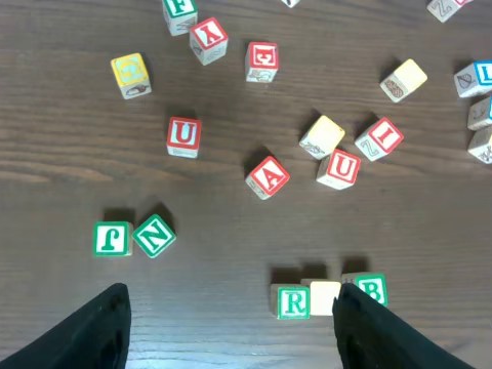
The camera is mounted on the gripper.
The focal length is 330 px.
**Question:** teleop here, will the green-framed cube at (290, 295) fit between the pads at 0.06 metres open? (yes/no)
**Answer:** yes

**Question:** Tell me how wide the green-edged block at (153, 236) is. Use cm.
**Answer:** About 2.9 centimetres.

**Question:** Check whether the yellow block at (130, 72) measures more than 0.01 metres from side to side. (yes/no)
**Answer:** yes

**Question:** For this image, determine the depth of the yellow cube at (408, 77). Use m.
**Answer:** Its depth is about 0.363 metres.

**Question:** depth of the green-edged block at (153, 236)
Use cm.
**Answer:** Roughly 30.0 centimetres.

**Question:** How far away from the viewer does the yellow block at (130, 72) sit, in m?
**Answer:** About 0.326 metres from the camera.

